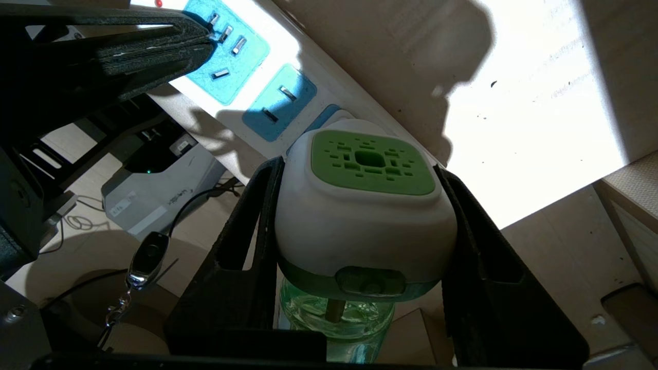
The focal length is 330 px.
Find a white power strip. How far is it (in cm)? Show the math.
Position in the image: (295, 53)
Endpoints: (258, 150), (330, 58)
Apparent size = sqrt((330 - 258)^2 + (150 - 58)^2) = 117 px
Physical size: about 5.6 cm
Distance from the camera = focal length * physical size / apparent size = 330 * 5.6 / 117 = 15.8 cm
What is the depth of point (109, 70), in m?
0.118
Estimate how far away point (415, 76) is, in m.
0.176
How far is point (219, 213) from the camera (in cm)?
117.7
